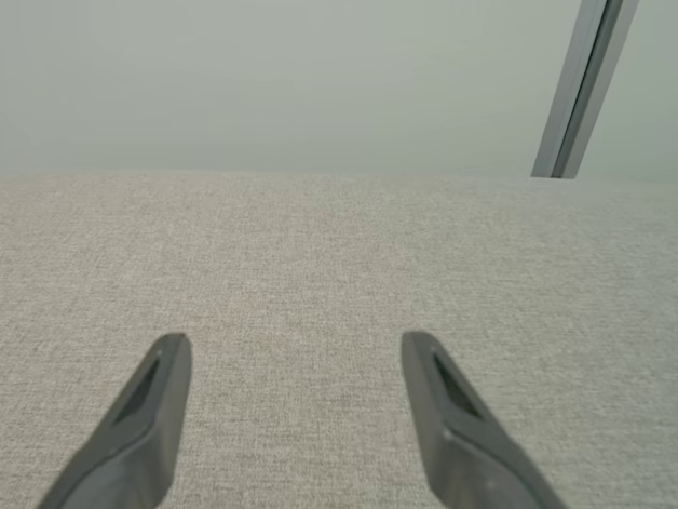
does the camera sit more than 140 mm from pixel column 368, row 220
yes

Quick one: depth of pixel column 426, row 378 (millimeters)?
88 mm

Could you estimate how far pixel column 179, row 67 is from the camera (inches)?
24.8 in

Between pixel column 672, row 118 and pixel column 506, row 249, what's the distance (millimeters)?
535 mm

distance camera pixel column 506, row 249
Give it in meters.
0.309 m

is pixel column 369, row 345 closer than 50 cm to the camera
yes

